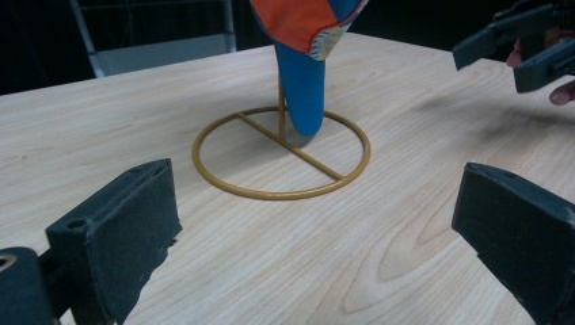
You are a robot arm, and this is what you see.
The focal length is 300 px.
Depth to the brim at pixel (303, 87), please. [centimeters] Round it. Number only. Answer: 24
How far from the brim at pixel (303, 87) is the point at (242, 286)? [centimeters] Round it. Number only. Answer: 16
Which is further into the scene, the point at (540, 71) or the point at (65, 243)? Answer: point at (540, 71)
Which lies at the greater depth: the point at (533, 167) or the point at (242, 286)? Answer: point at (533, 167)
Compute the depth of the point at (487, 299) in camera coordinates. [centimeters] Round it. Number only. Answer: 15
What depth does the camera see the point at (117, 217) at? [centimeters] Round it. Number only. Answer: 6
